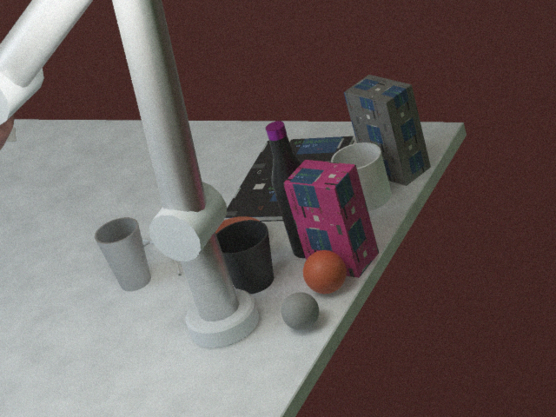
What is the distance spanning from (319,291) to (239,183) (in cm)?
43.4

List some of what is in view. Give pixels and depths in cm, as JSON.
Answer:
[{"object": "box", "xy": [389, 125], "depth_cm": 227.8}, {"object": "ball", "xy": [324, 272], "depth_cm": 209.1}]

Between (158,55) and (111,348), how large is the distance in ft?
1.755

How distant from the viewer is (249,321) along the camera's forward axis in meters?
2.088

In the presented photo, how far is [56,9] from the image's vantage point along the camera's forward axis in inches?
71.33

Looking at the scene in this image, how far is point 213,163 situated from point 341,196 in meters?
0.542

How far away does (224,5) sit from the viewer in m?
5.652

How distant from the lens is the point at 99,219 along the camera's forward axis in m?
2.509

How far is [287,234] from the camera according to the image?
2.306m

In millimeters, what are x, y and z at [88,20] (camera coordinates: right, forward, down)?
(-806, 5898, -799)

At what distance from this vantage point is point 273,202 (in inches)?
93.74

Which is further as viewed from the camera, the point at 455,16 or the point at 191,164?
the point at 455,16

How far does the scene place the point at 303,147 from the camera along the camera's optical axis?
8.258 feet

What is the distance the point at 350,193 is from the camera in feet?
6.891

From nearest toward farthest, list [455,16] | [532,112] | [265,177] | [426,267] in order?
[265,177], [426,267], [532,112], [455,16]

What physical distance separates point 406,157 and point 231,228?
1.082 feet

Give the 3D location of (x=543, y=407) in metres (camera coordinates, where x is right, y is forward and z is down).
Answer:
(0.609, 3.186, 0.455)

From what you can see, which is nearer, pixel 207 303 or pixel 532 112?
pixel 207 303
